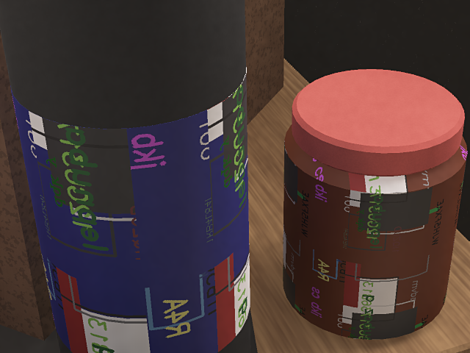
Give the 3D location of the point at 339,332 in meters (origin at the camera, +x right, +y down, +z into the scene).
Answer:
(0.051, 0.075, 0.410)

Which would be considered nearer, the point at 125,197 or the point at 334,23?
the point at 125,197

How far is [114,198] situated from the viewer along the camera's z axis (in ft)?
0.978

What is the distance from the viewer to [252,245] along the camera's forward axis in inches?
18.95

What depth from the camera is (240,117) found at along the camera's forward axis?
31.4 centimetres

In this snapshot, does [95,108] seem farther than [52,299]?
No

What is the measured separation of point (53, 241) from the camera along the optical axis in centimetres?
32.4

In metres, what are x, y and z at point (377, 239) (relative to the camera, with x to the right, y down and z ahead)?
(0.063, 0.028, 0.375)

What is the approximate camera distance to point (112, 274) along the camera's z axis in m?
0.318

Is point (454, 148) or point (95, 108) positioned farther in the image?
point (454, 148)

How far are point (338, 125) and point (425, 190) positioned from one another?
47 millimetres

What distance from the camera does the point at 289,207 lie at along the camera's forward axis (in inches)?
15.78

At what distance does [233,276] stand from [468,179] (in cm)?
59.2

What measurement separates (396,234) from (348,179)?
34 millimetres

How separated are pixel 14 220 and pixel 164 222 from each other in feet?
0.346

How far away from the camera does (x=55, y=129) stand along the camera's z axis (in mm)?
289

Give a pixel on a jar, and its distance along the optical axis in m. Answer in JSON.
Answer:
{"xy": [371, 201], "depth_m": 0.364}

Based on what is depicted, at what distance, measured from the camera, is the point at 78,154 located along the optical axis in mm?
291
